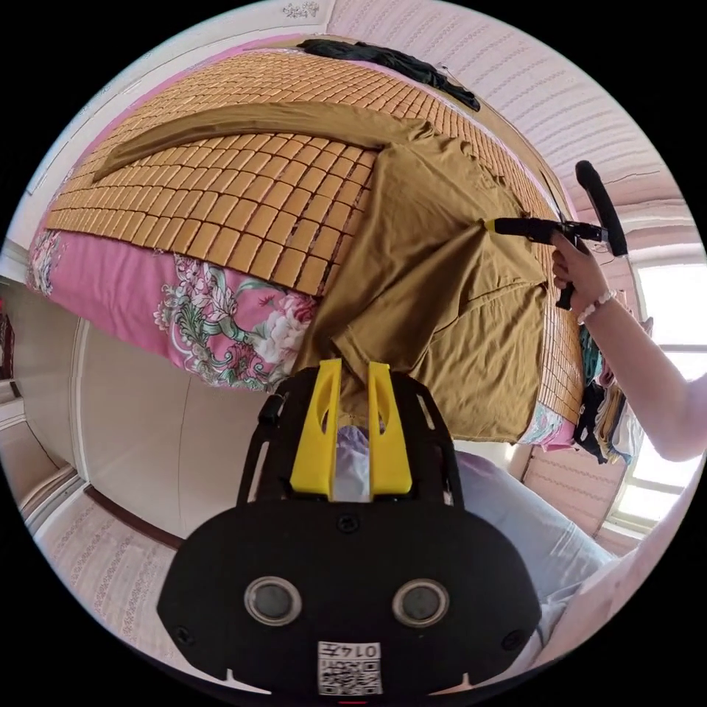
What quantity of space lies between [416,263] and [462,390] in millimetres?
190

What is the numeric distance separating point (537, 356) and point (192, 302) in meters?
0.605

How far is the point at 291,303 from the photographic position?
201 mm

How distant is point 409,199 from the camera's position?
24.0cm

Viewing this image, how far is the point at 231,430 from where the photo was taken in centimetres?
69.4

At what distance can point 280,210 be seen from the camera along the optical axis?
0.193m

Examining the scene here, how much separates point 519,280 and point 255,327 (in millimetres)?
464

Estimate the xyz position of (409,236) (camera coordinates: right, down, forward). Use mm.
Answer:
(69, -161, 238)

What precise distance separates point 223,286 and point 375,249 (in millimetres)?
173

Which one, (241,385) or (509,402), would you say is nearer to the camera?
(241,385)

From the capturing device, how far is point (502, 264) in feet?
0.973

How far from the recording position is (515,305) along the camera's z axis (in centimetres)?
31.5

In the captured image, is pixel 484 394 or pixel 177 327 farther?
pixel 484 394

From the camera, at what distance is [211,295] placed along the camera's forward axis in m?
0.176

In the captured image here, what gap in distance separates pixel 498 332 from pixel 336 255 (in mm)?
284

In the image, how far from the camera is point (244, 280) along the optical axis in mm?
187

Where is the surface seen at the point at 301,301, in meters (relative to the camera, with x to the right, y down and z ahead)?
(-0.056, -0.060, 0.204)

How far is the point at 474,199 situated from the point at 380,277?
335mm

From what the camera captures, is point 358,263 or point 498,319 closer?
point 358,263

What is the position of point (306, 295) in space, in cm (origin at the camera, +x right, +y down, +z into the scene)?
(-5.1, -6.7, 20.5)

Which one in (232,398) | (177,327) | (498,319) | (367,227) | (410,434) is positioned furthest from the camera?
(232,398)

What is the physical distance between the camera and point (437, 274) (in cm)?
24.2

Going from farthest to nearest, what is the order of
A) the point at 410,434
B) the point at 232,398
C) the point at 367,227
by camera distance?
1. the point at 232,398
2. the point at 367,227
3. the point at 410,434
